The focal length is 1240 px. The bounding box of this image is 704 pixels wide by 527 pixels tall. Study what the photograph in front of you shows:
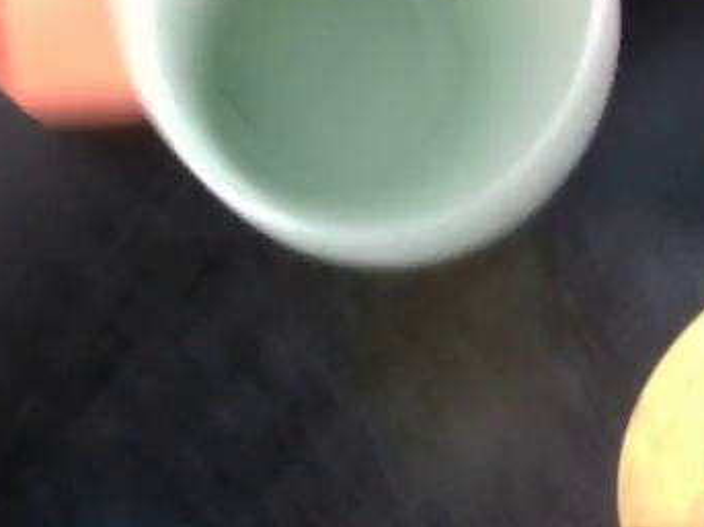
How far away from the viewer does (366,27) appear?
0.287 metres

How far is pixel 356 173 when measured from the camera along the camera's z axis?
28.3 cm

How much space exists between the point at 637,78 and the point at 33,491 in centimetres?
17.2

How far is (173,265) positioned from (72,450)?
0.165 feet

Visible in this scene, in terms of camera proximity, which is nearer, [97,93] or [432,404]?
[97,93]

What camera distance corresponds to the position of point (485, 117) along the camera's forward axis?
26.5 cm

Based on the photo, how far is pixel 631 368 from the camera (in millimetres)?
300

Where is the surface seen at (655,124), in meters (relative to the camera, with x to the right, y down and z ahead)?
(0.070, -0.032, 0.301)

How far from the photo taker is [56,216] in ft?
0.959

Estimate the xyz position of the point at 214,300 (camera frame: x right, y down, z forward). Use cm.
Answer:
(-3.3, 0.9, 29.4)

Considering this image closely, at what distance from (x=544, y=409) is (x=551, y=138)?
0.091m

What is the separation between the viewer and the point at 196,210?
294 mm

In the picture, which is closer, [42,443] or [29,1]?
[29,1]

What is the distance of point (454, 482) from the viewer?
0.296m

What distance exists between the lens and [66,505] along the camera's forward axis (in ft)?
0.955

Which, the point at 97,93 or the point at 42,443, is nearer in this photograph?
the point at 97,93

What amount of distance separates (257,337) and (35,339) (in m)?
0.053

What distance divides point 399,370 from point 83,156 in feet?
0.297

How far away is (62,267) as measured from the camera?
11.51 inches

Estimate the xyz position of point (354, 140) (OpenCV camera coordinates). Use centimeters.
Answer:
(0.0, -2.8, 28.7)
